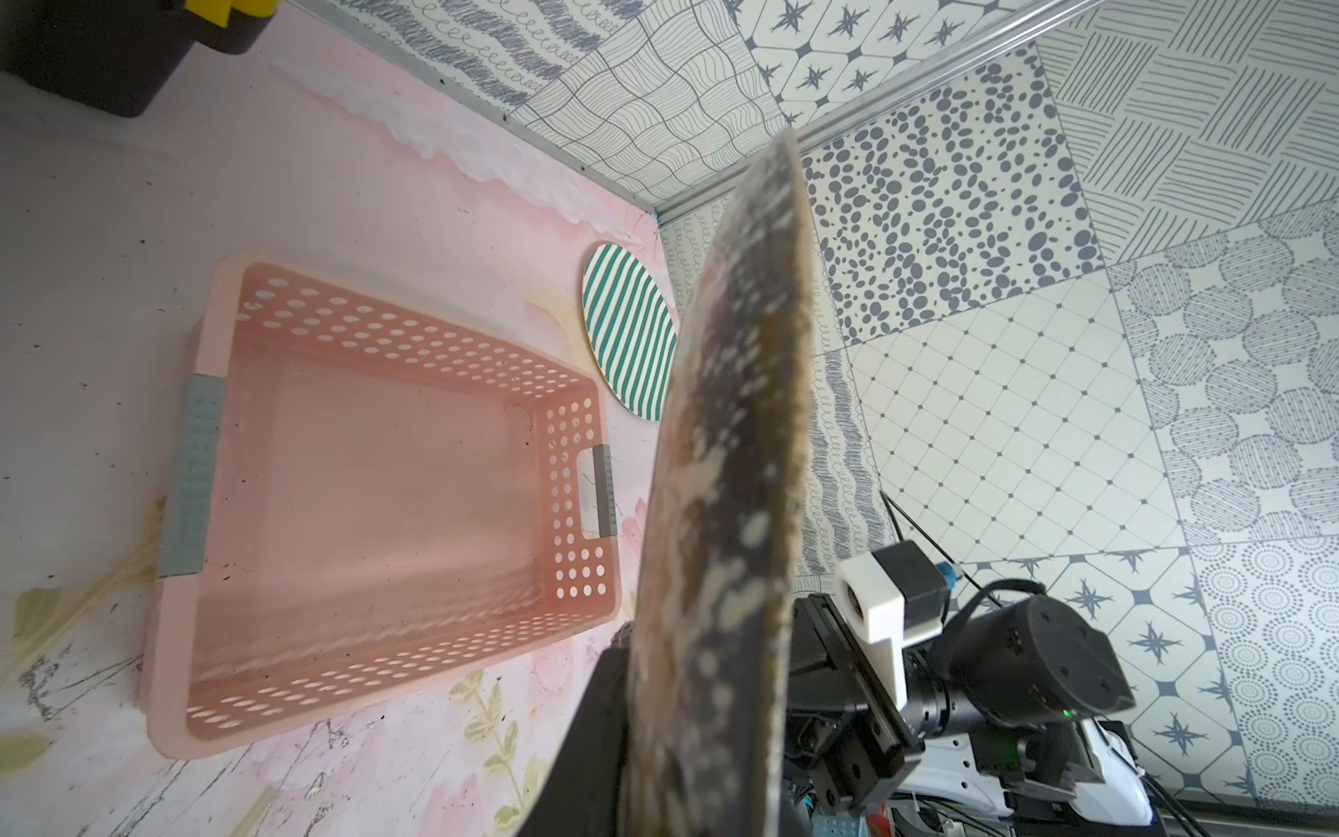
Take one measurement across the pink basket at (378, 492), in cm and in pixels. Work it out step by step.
Actual size: about 29.6 cm
Edge pixels: (167, 502), (618, 568)
Size in the image = sqrt((618 - 167)^2 + (568 - 502)^2) = 456 px
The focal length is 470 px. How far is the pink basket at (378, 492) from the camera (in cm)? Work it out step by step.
Depth = focal length * actual size / size in the image = 470 * 29.6 / 456 = 30.5 cm
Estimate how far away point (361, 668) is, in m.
0.278
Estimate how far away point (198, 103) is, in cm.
30.1
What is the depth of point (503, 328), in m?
0.485
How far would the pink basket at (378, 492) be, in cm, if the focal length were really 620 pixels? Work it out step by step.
Depth = focal length * actual size / size in the image = 620 * 29.6 / 456 = 40.2 cm
